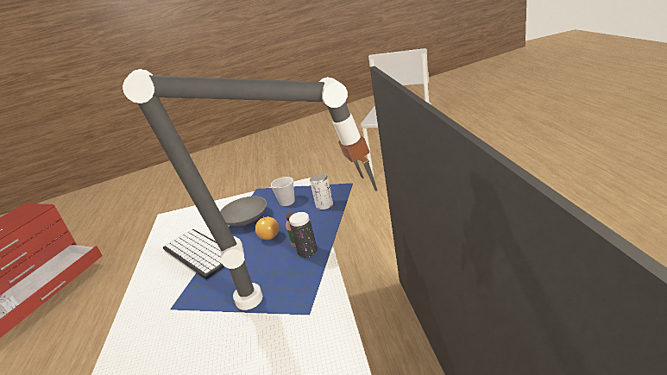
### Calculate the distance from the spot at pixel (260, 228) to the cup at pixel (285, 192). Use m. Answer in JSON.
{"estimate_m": 0.23}

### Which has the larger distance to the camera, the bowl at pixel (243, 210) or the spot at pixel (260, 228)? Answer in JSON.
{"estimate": "bowl at pixel (243, 210)"}

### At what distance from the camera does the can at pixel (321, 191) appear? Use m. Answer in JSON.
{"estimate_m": 1.48}

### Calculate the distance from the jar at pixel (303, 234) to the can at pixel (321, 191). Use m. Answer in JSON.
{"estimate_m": 0.27}

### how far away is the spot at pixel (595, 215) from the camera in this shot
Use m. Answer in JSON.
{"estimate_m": 2.34}

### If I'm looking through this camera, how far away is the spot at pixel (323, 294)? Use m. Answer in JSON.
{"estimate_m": 1.14}

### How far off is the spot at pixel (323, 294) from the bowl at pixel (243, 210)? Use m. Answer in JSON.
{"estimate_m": 0.61}

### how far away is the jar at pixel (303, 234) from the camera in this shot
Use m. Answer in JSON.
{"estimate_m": 1.24}

